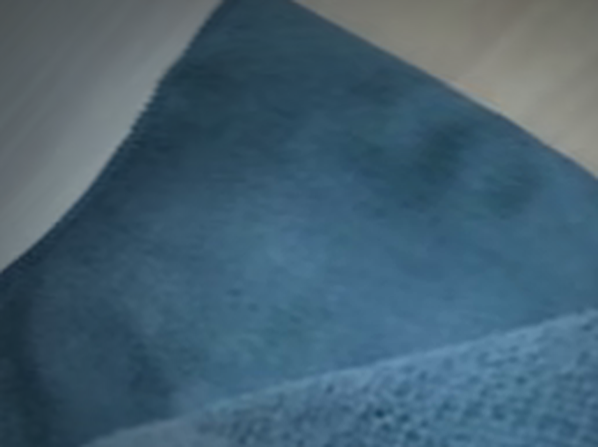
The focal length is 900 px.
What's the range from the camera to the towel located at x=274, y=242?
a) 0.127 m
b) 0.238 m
b)
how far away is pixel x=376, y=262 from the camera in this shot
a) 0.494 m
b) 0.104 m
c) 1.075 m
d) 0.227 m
d)
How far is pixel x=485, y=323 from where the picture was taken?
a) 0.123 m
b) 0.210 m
b)
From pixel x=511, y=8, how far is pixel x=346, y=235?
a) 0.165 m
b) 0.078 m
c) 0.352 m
b)
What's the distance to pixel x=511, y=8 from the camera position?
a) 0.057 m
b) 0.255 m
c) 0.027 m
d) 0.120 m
b)
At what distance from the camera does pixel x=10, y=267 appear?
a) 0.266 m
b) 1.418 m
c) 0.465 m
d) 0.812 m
a)
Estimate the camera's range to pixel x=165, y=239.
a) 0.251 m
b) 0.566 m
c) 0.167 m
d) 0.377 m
a)
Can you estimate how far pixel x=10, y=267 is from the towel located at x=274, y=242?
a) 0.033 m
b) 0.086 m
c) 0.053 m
b)
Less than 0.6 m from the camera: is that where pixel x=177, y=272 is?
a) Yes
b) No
a)
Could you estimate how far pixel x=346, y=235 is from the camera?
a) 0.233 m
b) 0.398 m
a)
